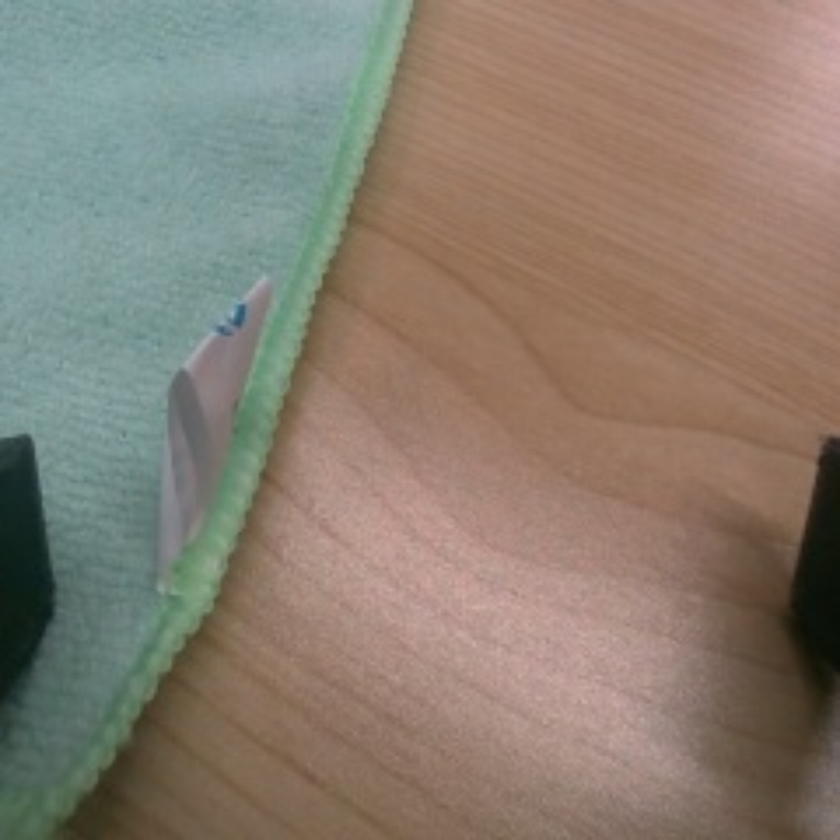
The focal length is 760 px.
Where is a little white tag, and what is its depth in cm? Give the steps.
Position in the image: (204, 421)
Edge pixels: (158, 560), (231, 308)
Span in the image = sqrt((231 - 158)^2 + (560 - 308)^2) = 262 px
Physical span: about 3.2 cm
Depth = focal length * physical span / span in the image = 760 * 3.2 / 262 = 9.3 cm
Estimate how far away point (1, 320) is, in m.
0.104
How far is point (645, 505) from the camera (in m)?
0.102
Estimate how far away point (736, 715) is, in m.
0.090
